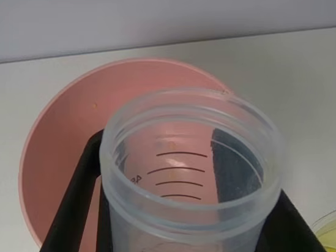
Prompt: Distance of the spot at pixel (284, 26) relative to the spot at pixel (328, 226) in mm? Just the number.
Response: 213

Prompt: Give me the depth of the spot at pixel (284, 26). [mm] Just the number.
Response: 354

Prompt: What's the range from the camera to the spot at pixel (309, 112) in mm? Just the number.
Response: 327

